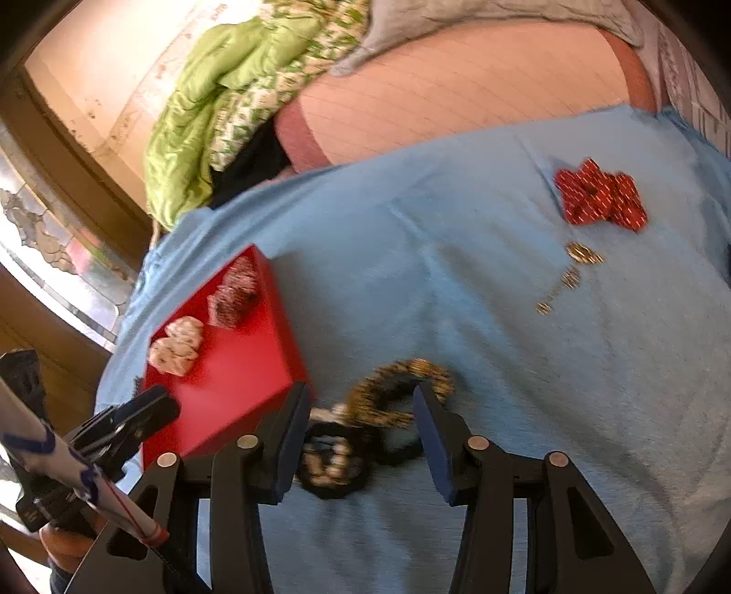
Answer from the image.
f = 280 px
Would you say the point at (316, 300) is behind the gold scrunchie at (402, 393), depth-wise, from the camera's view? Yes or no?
yes
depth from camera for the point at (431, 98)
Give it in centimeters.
~35.1 cm
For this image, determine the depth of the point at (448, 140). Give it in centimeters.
~36.1 cm
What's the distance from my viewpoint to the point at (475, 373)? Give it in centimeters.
~17.1 cm
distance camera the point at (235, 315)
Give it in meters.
~0.308 m
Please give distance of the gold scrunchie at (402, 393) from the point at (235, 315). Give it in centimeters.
~22.1 cm
